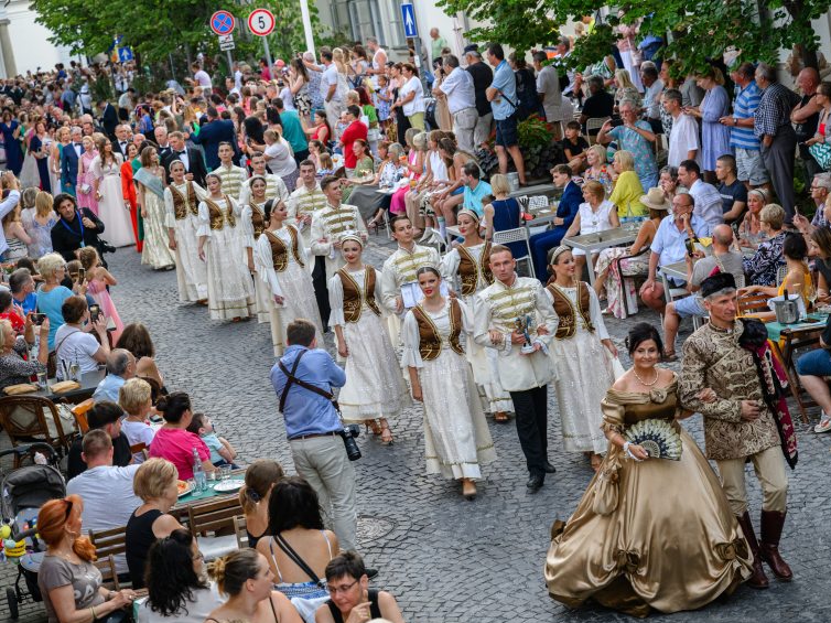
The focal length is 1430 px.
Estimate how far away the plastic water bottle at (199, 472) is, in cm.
964.1
